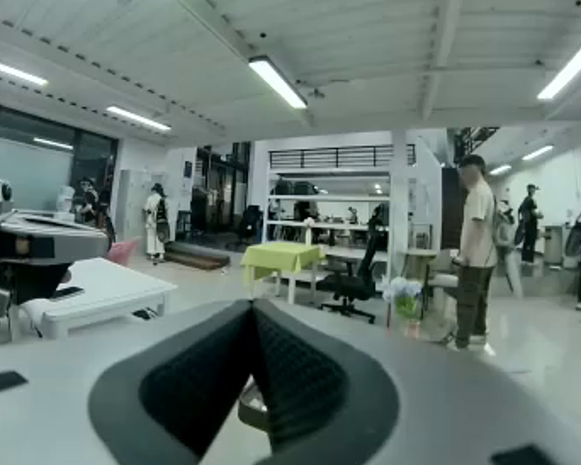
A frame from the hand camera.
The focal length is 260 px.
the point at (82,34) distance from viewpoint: 159 centimetres
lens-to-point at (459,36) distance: 181 centimetres
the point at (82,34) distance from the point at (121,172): 325 centimetres
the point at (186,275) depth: 398 centimetres
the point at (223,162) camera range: 533 centimetres
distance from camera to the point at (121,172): 443 centimetres
